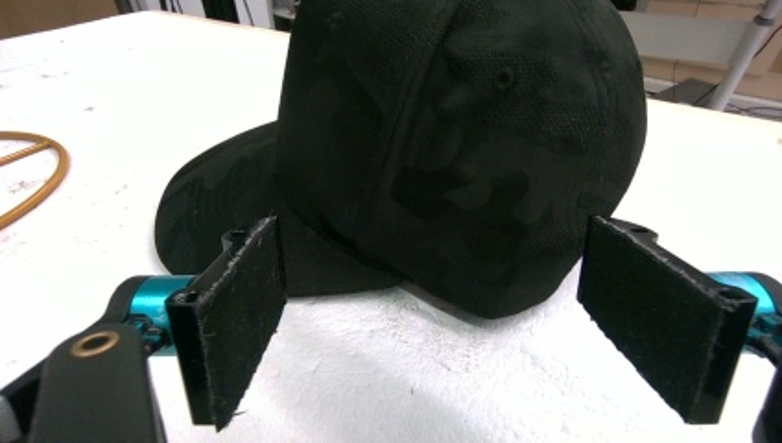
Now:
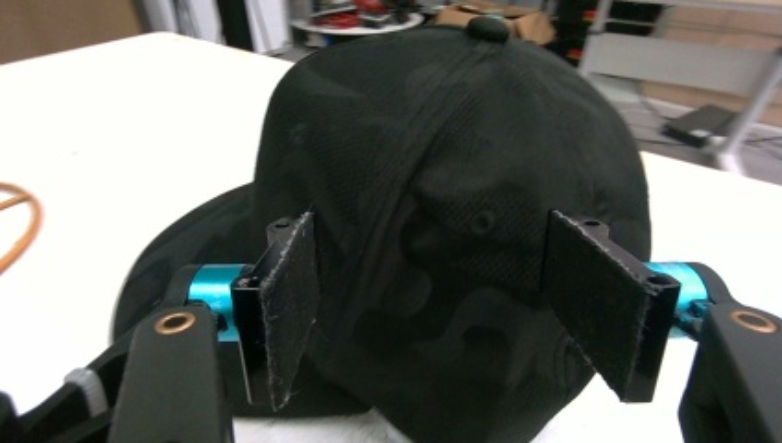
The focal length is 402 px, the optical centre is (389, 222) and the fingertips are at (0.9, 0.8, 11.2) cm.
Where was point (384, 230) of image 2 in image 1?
[421, 87]
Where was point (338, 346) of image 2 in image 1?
[377, 206]
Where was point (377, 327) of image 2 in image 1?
[413, 181]
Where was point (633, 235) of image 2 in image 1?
[631, 95]
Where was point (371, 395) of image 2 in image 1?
[406, 258]
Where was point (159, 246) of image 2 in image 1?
[188, 171]
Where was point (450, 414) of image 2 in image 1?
[479, 262]
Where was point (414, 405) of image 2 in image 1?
[445, 261]
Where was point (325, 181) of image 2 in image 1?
[365, 55]
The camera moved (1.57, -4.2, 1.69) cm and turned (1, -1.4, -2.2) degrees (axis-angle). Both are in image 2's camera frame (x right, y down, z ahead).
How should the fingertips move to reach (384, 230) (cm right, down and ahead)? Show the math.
In image 1: (421, 87)
Lens distortion: small
With the camera's turn undone = (421, 87) rotated by (-1, 1.4, 2.2) degrees = (436, 96)
Shift in y = 96 - 230 = -134 px
Pixels from centre = 96 - 222 = -126 px
Depth = (focal length * move down - pixels from centre * move ahead) / shift = (402 * (-4.2) - (-126) * 1.69) / (-134) = (-1688.4 - (-212.94)) / (-134) = -1475.46 / (-134) = 11.0 cm
Right of the camera = (x - centre x) * depth / focal length = (384 - 389) * 11.0 / 402 = -0.1 cm
Down from the camera = (y - centre y) * depth / focal length = (230 - 222) * 11.0 / 402 = 0.2 cm
Offset = (right, down, depth) - fingertips = (-0.1, 0.2, 11.0) - (0.9, 0.8, 11.2) = (-1.0, -0.6, -0.2) cm
If I closed now, would that point be between the fingertips? yes
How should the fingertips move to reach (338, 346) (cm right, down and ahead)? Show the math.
In image 1: (377, 206)
Lens distortion: small
With the camera's turn undone = (377, 206) rotated by (-1, 1.4, 2.2) degrees = (387, 213)
Shift in y = 213 - 346 = -133 px
Pixels from centre = 213 - 222 = -9 px
Depth = (focal length * move down - pixels from centre * move ahead) / shift = (402 * (-4.2) - (-9) * 1.69) / (-133) = (-1688.4 - (-15.21)) / (-133) = -1673.19 / (-133) = 12.6 cm
Right of the camera = (x - centre x) * depth / focal length = (338 - 389) * 12.6 / 402 = -1.6 cm
Down from the camera = (y - centre y) * depth / focal length = (346 - 222) * 12.6 / 402 = 3.9 cm
Offset = (right, down, depth) - fingertips = (-1.6, 3.9, 12.6) - (0.9, 0.8, 11.2) = (-2.5, 3.1, 1.4) cm
If I closed now, would that point be between the fingertips? no
